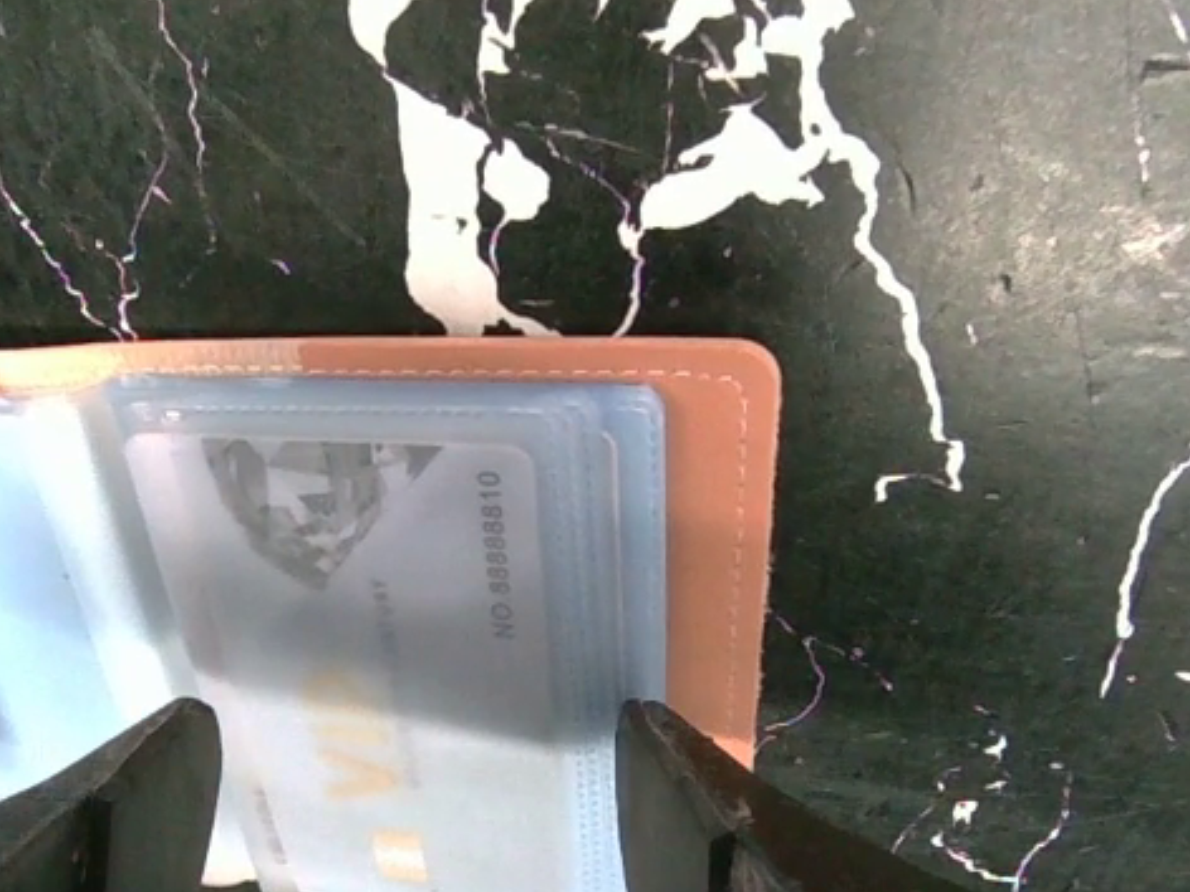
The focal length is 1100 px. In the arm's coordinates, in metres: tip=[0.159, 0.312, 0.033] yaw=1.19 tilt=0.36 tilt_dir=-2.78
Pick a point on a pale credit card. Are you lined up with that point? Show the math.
Pale credit card: at (349, 553)
Where the gripper would land: (419, 698)
Offset right in the image ~ -0.009 m
Offset up in the image ~ 0.023 m
Image right, in the arm's axes = (cos(yaw), sin(yaw)) = (cos(1.19), sin(1.19)) = (0.372, 0.928)
Image up, in the arm's axes = (-sin(yaw), cos(yaw)) = (-0.928, 0.372)
Move = offset right * image right + offset up * image up = -0.009 * (0.372, 0.928) + 0.023 * (-0.928, 0.372) = (-0.025, 0.000) m
Goal = tip + move = (0.159, 0.312) + (-0.025, 0.000) = (0.134, 0.312) m
Distance to move = sqrt((-0.025)**2 + 0.000**2) = 0.025 m
Lined up (within 0.02 m)? 0.025 >= 0.02, so no
